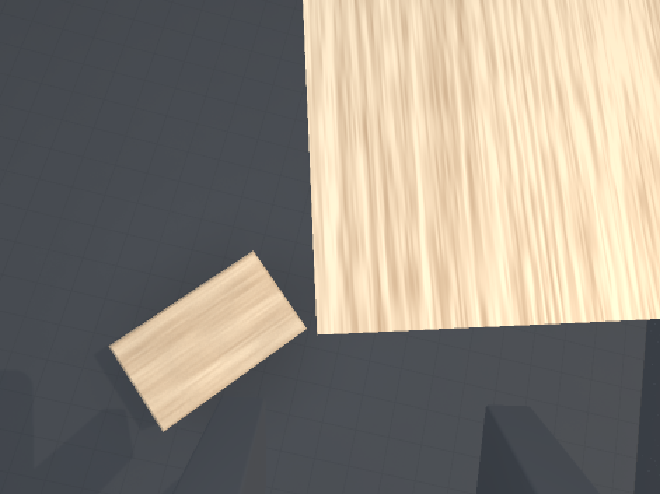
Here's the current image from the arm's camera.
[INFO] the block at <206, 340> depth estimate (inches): 8
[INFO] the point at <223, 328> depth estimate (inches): 8
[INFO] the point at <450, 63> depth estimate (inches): 11
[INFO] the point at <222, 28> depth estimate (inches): 11
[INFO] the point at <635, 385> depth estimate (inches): 10
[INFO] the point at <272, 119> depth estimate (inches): 10
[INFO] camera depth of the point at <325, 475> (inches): 9
